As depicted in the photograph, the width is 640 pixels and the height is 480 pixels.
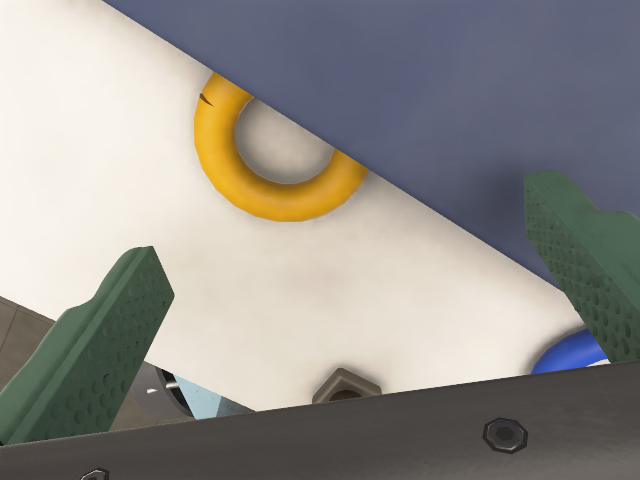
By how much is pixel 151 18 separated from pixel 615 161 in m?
0.145

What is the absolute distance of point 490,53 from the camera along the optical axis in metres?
0.143

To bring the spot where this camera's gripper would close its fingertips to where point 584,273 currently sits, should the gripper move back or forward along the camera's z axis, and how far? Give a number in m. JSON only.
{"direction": "back", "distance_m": 0.047}

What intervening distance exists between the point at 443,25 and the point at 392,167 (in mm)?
43

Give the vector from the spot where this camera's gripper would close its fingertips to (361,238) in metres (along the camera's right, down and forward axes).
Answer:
(0.014, -0.001, 0.068)

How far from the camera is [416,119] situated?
0.153 meters

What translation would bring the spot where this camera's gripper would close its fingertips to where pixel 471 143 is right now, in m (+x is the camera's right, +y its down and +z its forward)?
(0.042, -0.030, 0.003)

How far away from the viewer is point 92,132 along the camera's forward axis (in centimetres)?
20.1

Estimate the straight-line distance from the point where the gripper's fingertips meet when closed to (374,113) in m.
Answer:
0.040

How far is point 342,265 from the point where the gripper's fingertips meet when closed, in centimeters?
7.6

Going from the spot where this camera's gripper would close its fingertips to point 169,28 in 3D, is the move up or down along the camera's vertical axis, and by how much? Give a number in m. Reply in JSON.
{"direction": "up", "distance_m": 0.062}

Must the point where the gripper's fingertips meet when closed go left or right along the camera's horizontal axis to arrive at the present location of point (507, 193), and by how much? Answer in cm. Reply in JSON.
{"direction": "right", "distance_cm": 5.6}

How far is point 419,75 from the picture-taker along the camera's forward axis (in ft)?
0.484

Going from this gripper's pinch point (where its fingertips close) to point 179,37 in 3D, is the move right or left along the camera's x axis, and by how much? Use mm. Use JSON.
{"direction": "left", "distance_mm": 46}

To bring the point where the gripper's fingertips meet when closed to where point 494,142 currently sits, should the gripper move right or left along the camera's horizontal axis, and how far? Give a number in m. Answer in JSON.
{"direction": "right", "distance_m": 0.049}

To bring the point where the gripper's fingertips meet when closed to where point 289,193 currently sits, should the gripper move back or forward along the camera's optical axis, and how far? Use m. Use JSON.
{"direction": "forward", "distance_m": 0.045}

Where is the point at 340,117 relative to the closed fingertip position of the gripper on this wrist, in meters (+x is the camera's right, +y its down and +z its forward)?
(0.002, -0.038, 0.002)

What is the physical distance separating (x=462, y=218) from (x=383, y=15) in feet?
0.224

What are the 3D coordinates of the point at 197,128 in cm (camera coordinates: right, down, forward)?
(-4.5, -4.1, 18.5)

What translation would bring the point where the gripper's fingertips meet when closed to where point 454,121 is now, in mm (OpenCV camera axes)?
(36, -36, 0)
